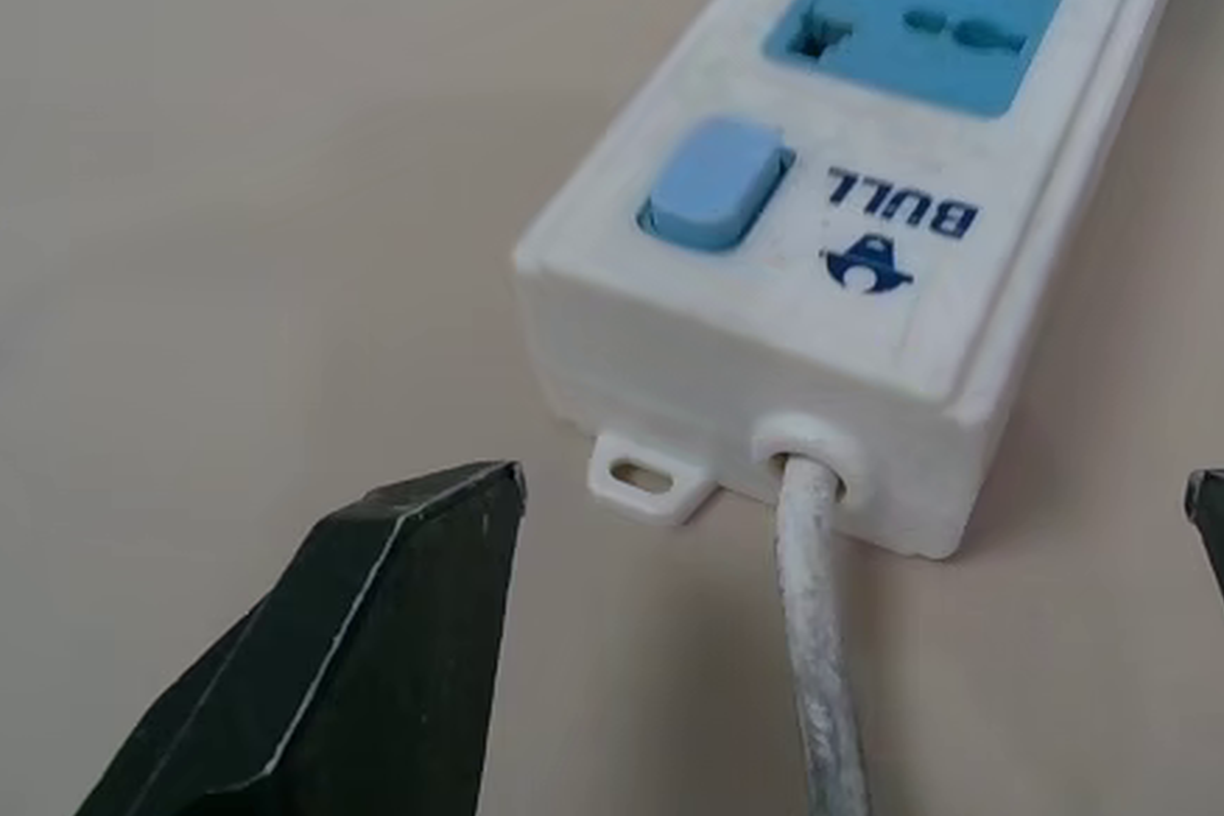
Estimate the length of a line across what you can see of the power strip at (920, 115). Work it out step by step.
Physical size ≈ 6.3 cm
Edge pixels: (690, 28), (1095, 182)
Size in the image = √((1095 - 690)² + (182 - 28)²) = 433 px
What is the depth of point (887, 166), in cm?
14.9
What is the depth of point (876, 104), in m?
0.156
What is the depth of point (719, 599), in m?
0.151
